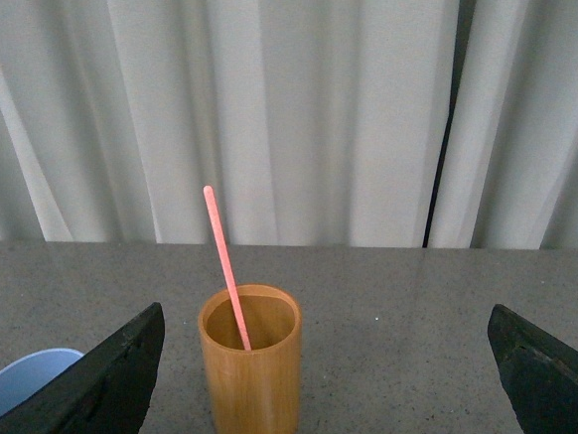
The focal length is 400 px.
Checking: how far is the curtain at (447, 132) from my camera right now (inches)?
22.2

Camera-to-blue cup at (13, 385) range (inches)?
11.5

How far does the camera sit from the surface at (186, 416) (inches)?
14.6

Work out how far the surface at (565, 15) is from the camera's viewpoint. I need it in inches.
18.9

